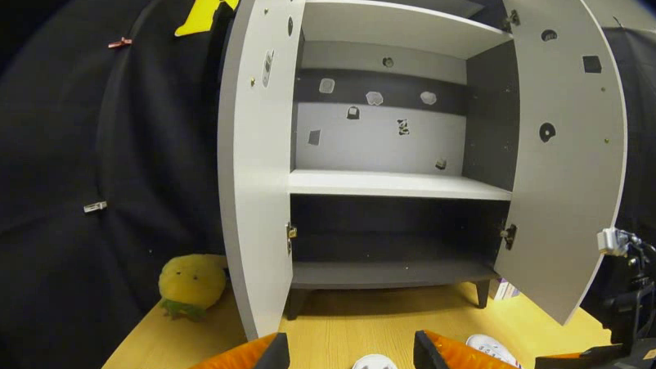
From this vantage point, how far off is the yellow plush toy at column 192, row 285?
464 mm
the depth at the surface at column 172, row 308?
427 mm
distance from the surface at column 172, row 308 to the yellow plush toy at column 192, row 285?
81 mm
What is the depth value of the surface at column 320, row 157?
723 mm
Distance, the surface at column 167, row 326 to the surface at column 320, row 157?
620 mm
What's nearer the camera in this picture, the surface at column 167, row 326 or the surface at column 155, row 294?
The surface at column 167, row 326
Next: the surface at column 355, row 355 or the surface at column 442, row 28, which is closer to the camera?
The surface at column 355, row 355
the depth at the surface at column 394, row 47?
658 mm
